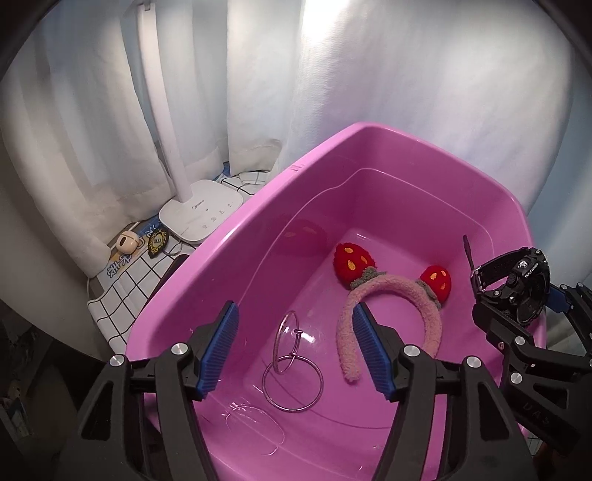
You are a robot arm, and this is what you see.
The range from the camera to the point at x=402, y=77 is 209 millimeters.
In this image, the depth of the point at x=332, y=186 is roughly 239 millimeters.
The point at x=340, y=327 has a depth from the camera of 257 millimeters.
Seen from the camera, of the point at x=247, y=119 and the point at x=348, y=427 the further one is the point at x=247, y=119.
